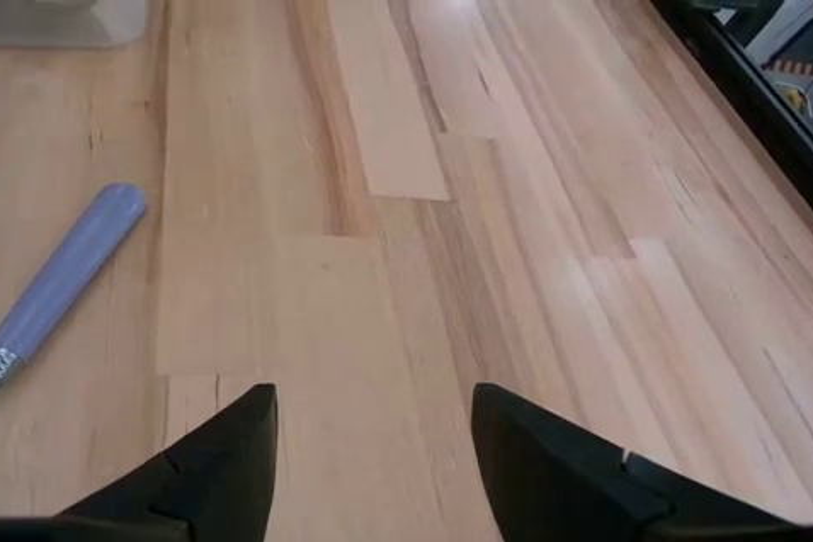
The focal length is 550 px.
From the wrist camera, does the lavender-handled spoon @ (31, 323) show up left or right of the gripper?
left
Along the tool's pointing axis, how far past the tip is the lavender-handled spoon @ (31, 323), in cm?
7.2
